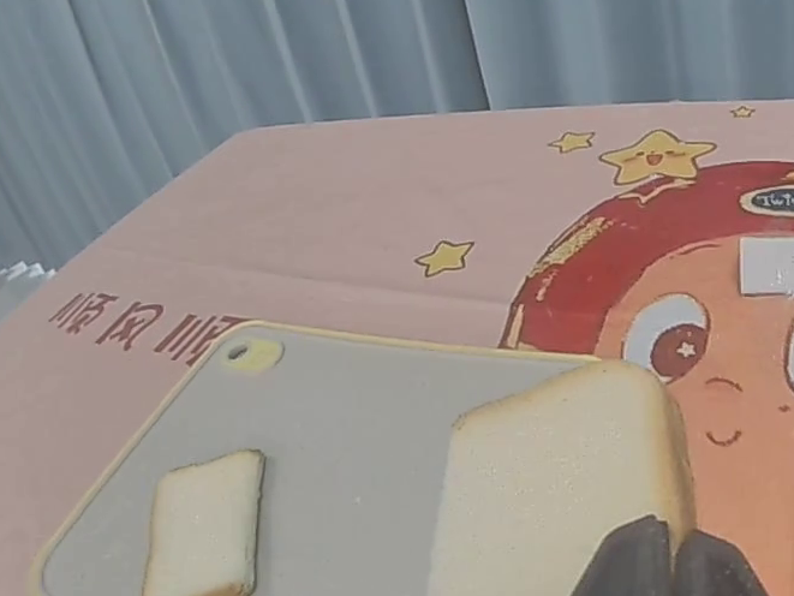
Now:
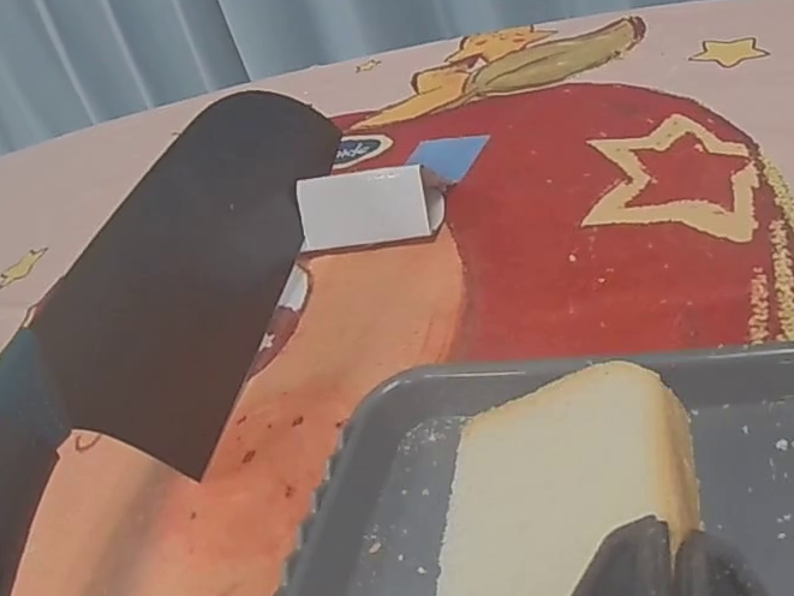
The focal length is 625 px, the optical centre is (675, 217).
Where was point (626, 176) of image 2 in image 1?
out of view
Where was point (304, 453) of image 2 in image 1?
out of view
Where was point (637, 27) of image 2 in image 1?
out of view
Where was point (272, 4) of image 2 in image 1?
[514, 12]
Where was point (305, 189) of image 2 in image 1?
out of view
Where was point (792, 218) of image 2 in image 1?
out of view
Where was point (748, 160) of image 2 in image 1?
out of view
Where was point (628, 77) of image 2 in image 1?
out of view
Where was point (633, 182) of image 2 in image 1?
out of view
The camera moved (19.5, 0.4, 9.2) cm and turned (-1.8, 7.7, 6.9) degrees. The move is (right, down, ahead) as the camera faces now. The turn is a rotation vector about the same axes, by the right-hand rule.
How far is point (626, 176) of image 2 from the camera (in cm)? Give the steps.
Match in image 1: out of view, so can't triangulate
Estimated depth: about 24.1 cm
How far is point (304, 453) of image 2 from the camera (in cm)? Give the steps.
Match in image 1: out of view, so can't triangulate
Estimated depth: about 14.8 cm
